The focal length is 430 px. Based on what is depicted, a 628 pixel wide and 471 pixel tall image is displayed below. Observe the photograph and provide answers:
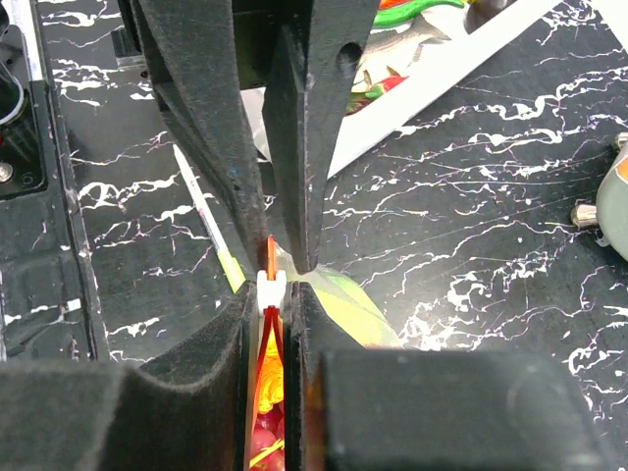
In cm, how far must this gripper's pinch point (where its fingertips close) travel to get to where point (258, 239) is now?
1.8

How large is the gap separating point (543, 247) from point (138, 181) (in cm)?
41.7

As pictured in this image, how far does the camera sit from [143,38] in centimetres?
11.3

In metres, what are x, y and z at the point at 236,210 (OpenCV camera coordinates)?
(-0.026, -0.009, 0.145)

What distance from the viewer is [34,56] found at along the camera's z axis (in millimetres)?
430

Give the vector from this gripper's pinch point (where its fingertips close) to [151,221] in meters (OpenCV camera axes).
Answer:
(-0.138, -0.032, 0.244)

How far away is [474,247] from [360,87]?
0.650 feet

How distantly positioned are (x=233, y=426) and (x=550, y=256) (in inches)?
18.22

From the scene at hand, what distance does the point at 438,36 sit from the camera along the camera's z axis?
509mm

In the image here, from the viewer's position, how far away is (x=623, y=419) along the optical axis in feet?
1.32

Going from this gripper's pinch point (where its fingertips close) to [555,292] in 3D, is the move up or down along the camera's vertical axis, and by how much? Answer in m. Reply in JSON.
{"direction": "down", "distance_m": 0.040}

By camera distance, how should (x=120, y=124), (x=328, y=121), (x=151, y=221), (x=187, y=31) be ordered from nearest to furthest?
(x=187, y=31) → (x=328, y=121) → (x=151, y=221) → (x=120, y=124)

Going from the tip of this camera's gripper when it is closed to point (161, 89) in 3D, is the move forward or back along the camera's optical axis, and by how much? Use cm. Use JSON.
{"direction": "back", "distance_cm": 2.5}

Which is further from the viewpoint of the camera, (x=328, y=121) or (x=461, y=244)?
(x=461, y=244)

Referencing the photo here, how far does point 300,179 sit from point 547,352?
14.93 inches

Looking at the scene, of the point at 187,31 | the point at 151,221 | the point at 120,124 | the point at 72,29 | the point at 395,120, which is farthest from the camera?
the point at 72,29

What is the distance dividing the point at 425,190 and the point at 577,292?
186 millimetres

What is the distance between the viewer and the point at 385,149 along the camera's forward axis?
463 mm

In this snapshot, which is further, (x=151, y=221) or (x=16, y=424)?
(x=151, y=221)

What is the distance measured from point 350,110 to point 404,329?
0.684ft

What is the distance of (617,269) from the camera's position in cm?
46.0

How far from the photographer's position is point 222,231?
399 millimetres

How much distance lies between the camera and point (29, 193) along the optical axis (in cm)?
38.3

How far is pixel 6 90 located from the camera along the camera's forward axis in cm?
36.9

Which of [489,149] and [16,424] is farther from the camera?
[489,149]

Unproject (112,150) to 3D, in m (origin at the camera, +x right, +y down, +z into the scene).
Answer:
(-0.199, -0.084, 0.410)

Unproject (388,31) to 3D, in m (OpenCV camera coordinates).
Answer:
(0.086, -0.238, 0.501)
